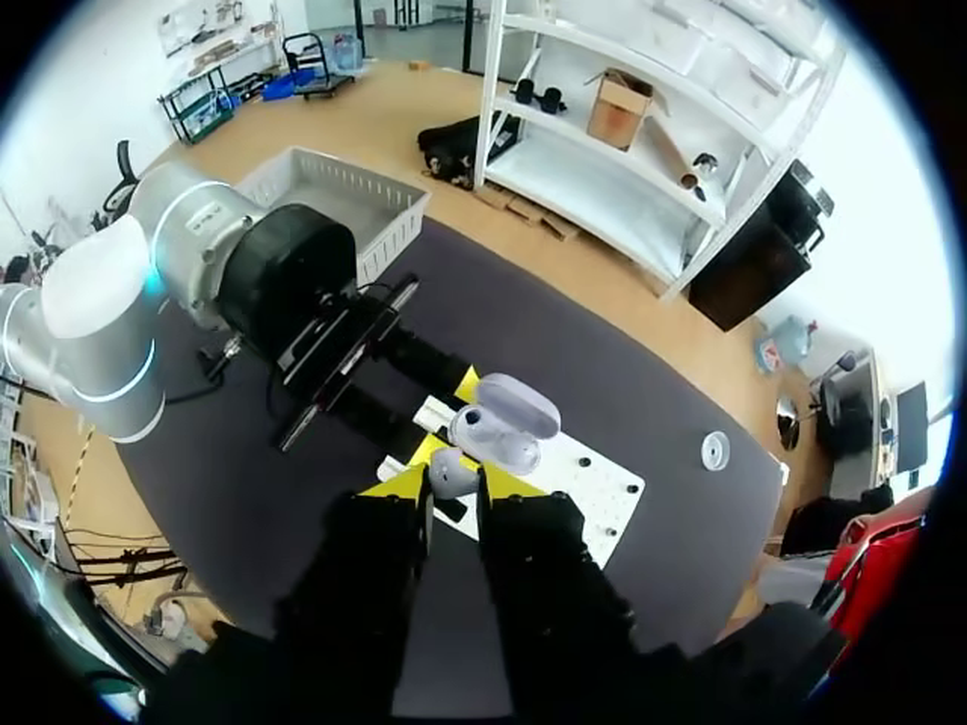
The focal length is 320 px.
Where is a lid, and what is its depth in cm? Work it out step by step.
Pixel: (502, 393)
Edges: (479, 381), (559, 430)
Size in pixels = √((559 - 479)² + (430 - 381)²) = 94 px
True size ≈ 4.8 cm
Depth = focal length · true size / size in pixels = 320 · 4.8 / 94 = 16.3 cm
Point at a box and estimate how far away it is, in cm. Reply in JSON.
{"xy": [623, 101], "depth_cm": 70.6}
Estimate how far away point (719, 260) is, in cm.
117.7
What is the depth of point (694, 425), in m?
0.380
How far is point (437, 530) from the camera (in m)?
0.312
